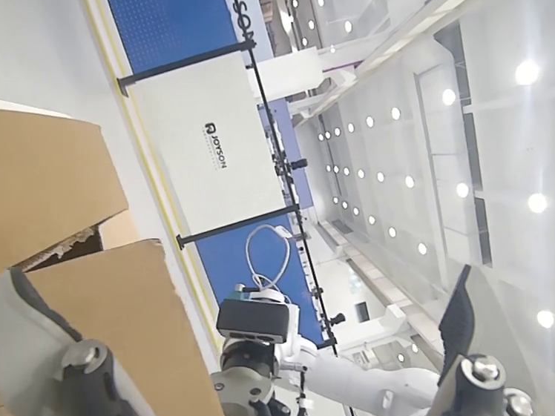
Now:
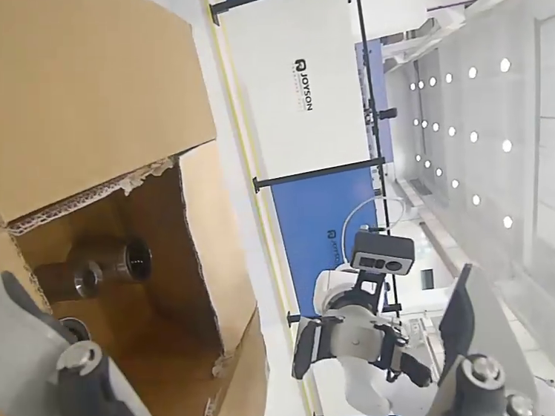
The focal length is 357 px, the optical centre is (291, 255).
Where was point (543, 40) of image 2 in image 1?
[423, 90]
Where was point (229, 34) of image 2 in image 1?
[139, 104]
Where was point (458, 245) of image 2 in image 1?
[384, 275]
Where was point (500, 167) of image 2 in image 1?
[407, 201]
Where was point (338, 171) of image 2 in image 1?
[258, 221]
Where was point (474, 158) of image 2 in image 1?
[384, 195]
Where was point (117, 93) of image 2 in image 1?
[46, 189]
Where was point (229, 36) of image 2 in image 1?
[139, 106]
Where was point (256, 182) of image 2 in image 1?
[180, 239]
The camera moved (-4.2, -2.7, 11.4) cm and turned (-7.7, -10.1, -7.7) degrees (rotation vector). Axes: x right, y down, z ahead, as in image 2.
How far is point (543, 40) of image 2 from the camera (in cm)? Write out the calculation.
Same point in image 1: (423, 90)
Lens distortion: too large to triangulate
Depth ≈ 447.0 cm
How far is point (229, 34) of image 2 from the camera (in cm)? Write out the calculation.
Same point in image 1: (139, 104)
Lens distortion: small
With the camera's turn undone = (139, 104) rotated by (7.7, 10.1, 7.7) degrees = (225, 38)
Disparity in x = 225 − 229 = -4 px, too small to triangulate
Depth ≈ 273.7 cm
